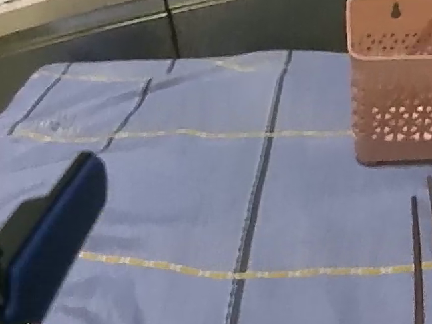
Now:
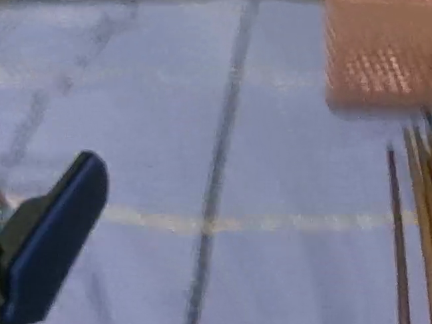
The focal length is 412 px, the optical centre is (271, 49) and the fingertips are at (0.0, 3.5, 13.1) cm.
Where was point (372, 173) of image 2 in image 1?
[396, 222]
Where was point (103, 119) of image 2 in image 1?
[143, 172]
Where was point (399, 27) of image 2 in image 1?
[421, 80]
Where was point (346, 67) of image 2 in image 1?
[371, 121]
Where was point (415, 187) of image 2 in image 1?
out of view
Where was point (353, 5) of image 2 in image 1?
[377, 62]
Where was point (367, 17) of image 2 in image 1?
[390, 73]
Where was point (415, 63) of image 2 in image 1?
out of view
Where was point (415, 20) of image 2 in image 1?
out of view
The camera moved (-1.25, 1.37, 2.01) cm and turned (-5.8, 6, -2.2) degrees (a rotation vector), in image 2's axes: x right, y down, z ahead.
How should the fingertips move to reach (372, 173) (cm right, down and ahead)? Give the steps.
In image 1: (396, 222)
Lens distortion: too large to triangulate
Depth by eye ≈ 27.2 cm
Right of the camera ≈ 7.0 cm
Down from the camera ≈ 8.6 cm
Offset = (right, down, depth) − fingertips = (7.0, 8.6, 27.2) − (0.0, 3.5, 13.1) = (7.0, 5.1, 14.1) cm
Between the fingers? no
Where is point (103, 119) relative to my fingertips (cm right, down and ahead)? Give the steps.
In image 1: (143, 172)
Lens distortion: too large to triangulate
Depth by eye ≈ 31.5 cm
Right of the camera ≈ -13.8 cm
Down from the camera ≈ 5.7 cm
Offset = (right, down, depth) − fingertips = (-13.8, 5.7, 31.5) − (0.0, 3.5, 13.1) = (-13.8, 2.2, 18.4) cm
Between the fingers? no
